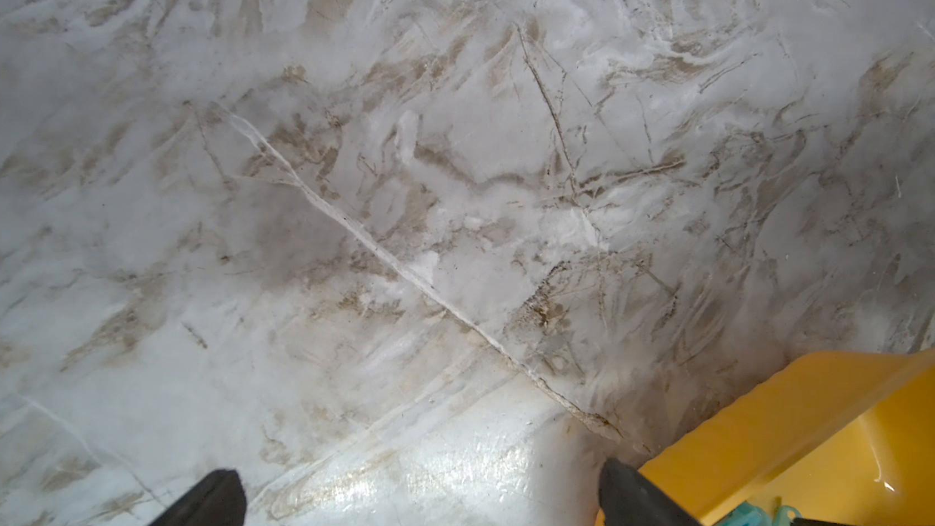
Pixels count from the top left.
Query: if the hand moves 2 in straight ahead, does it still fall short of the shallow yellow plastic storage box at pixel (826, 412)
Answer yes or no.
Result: yes
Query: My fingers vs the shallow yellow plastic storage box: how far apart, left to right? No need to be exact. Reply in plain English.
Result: The side-to-side move that centers the gripper on the shallow yellow plastic storage box is 9 in to the right.
